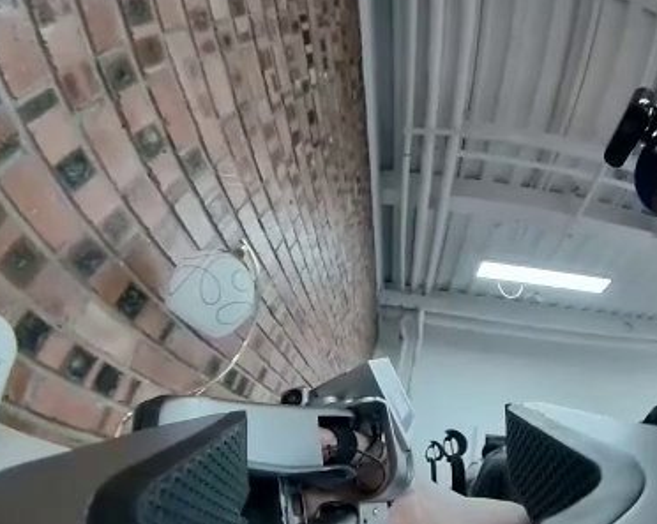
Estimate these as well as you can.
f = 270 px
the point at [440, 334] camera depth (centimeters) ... 295
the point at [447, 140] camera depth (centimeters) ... 145
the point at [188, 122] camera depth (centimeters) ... 42
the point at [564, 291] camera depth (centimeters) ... 230
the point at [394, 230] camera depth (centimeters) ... 251
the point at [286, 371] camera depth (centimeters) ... 92
